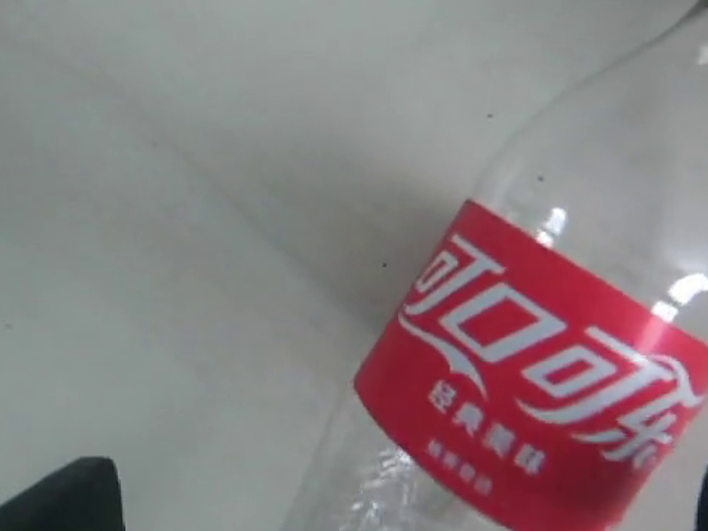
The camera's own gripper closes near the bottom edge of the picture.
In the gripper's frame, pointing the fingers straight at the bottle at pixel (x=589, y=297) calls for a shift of 3.0 centimetres to the right and 3.2 centimetres up.
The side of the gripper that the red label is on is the right.
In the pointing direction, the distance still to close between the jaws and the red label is 1.2 centimetres.
